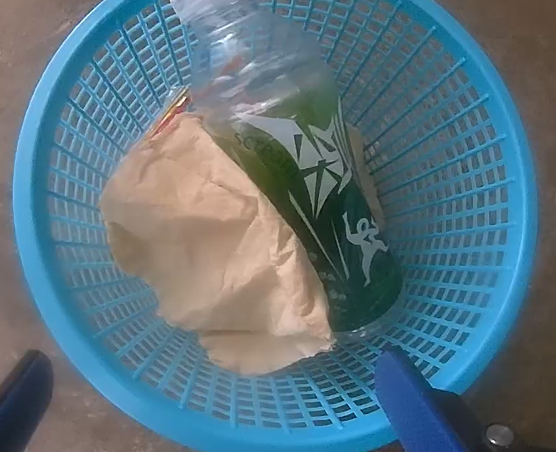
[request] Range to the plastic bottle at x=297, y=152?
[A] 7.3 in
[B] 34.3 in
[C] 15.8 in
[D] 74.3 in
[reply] [A]
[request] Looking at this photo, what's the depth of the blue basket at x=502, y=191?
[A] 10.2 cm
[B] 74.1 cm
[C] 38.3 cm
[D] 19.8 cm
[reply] [D]
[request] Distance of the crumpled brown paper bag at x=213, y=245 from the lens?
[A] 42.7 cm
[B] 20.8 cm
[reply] [B]
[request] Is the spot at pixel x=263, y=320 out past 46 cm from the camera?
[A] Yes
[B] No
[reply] [B]
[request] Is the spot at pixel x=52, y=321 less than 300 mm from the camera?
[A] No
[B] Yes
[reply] [B]
